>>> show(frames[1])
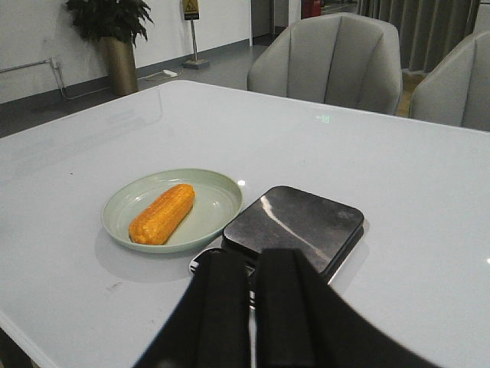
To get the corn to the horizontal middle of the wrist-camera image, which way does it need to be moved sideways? right
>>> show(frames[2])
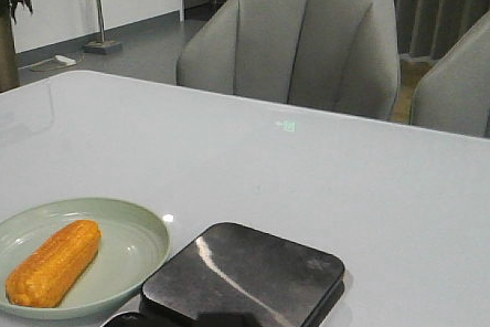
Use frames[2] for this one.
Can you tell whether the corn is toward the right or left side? left
